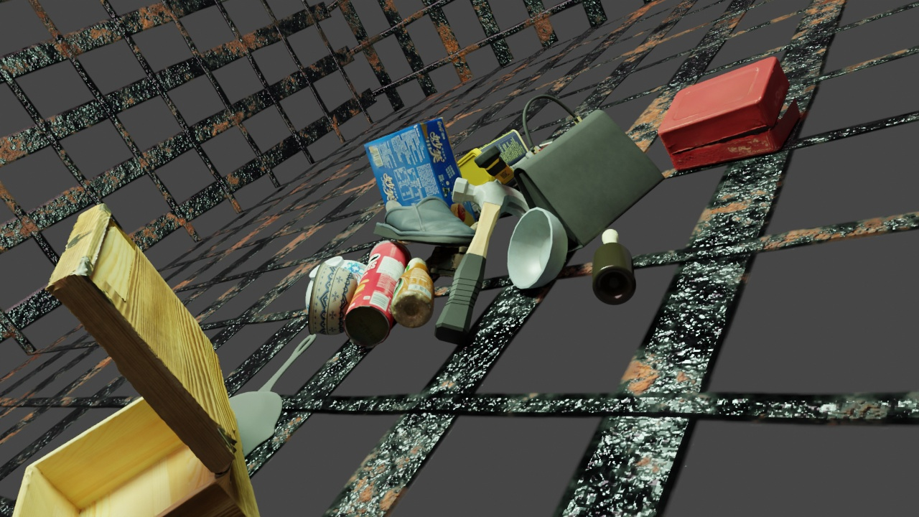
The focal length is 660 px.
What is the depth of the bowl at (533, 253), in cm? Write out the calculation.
Edge pixels: (536, 207), (536, 288)
Real span parallel to the image plane ≈ 10.4 cm
Apparent span = 288 − 207 = 81 px
Distance = focal length × real span ÷ apparent span = 660 × 10.4 ÷ 81 = 84.7 cm
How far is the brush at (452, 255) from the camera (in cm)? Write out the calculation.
Edge pixels: (475, 222), (439, 275)
Real span parallel to the image plane ≈ 11.1 cm
Apparent span = √((475 − 439)² + (275 − 222)²) = 64 px
Distance = focal length × real span ÷ apparent span = 660 × 11.1 ÷ 64 = 114.5 cm
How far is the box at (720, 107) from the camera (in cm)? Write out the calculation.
Edge pixels: (664, 148), (795, 100)
Real span parallel to the image plane ≈ 19.9 cm
Apparent span = √((795 − 664)² + (148 − 100)²) = 140 px
Distance = focal length × real span ÷ apparent span = 660 × 19.9 ÷ 140 = 93.8 cm
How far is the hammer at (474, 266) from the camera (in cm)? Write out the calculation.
Edge pixels: (484, 183), (463, 341)
Real span parallel to the image plane ≈ 22.4 cm
Apparent span = √((484 − 463)² + (341 − 183)²) = 159 px
Distance = focal length × real span ÷ apparent span = 660 × 22.4 ÷ 159 = 93.0 cm
